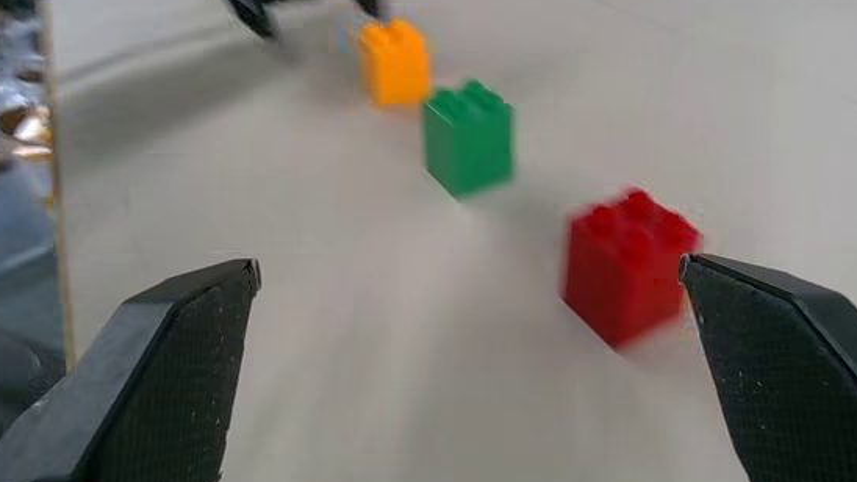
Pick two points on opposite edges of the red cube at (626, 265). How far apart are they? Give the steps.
Actual size ≈ 5.3 cm
Opposite edges: (577, 315), (678, 214)
Size in the image = √((678 - 577)² + (315 - 214)²) = 143 px
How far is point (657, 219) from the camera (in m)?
0.211
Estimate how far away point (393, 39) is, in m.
0.381
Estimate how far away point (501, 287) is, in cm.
25.1
